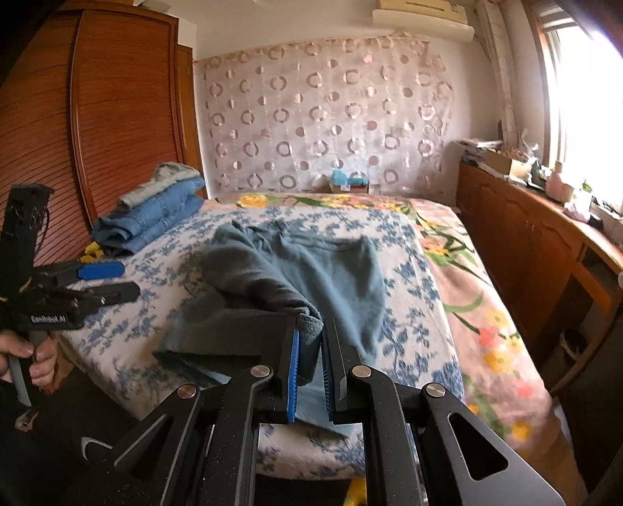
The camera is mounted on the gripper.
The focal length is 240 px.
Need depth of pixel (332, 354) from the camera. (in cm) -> about 9 cm
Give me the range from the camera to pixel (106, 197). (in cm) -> about 71 cm
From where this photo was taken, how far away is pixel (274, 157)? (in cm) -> about 196 cm
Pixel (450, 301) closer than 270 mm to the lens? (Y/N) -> N
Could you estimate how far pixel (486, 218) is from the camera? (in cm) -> about 133 cm
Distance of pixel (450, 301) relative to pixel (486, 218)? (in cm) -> about 120 cm
